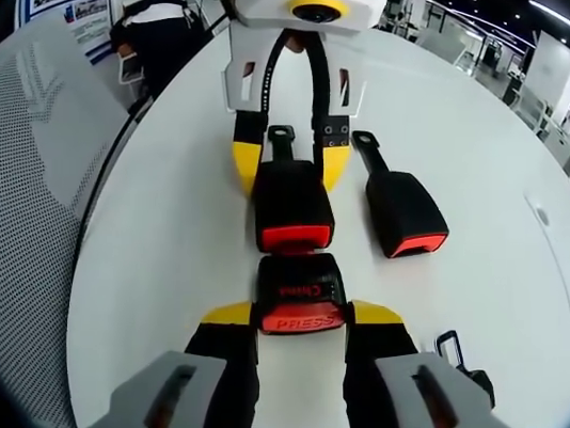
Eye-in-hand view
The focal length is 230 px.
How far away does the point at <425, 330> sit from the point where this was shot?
I'd estimate 4.8 inches.
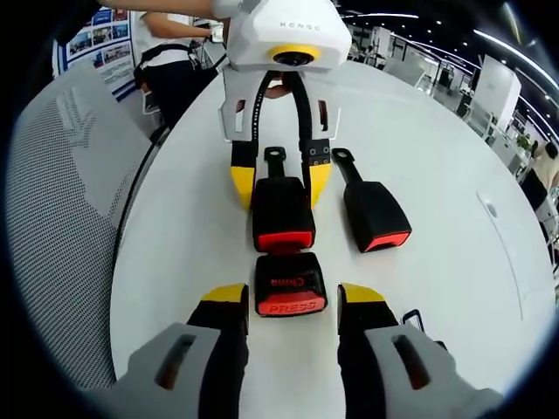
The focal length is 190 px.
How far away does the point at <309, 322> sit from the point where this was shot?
I'd estimate 4.8 inches.
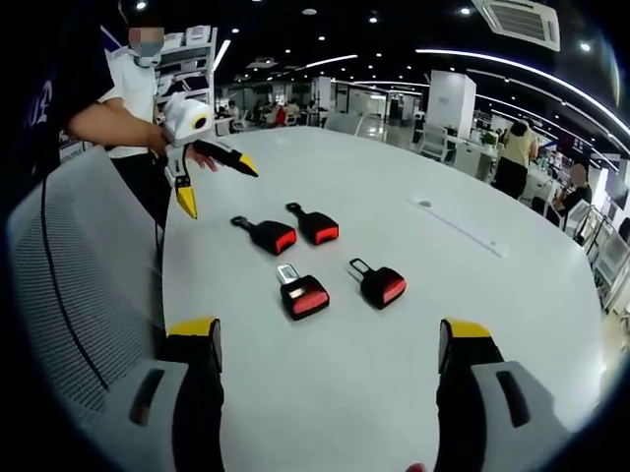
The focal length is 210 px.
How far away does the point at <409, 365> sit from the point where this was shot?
I'd estimate 7.4 inches.
